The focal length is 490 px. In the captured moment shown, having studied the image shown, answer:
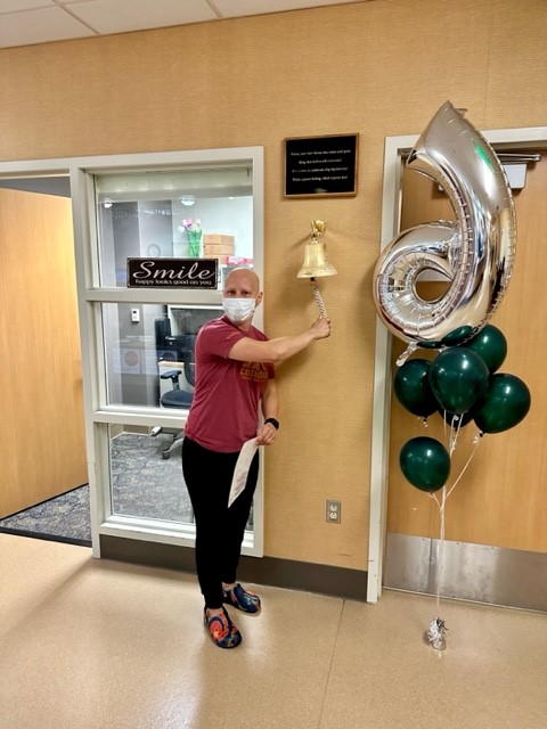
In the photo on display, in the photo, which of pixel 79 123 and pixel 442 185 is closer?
pixel 442 185

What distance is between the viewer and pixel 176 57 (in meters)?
2.29

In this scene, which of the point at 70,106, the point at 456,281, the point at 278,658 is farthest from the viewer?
the point at 70,106

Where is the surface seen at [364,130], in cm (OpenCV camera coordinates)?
(39, -102, 212)

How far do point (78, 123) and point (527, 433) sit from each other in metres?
2.68

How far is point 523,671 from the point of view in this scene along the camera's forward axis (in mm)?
1992

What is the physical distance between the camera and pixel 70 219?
3635mm

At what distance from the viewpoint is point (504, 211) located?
1.62m

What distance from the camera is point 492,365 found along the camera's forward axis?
75.1 inches

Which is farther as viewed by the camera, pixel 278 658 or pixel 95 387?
pixel 95 387

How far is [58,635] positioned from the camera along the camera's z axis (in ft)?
7.22

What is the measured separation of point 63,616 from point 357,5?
305 cm

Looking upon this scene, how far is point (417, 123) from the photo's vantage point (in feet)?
6.77

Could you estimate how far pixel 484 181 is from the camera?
5.28 feet

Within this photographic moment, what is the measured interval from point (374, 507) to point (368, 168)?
5.13 ft

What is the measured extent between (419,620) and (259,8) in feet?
9.34

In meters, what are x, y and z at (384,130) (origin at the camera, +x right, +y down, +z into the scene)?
(0.48, -1.01, 2.10)

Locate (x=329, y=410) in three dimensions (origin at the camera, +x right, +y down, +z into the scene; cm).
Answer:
(27, 22, 234)

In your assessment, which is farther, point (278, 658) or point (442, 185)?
point (278, 658)

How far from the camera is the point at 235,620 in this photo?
2.30m

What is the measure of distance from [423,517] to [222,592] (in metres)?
1.05

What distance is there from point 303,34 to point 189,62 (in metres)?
0.55

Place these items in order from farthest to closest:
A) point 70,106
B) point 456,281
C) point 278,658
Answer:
point 70,106, point 278,658, point 456,281
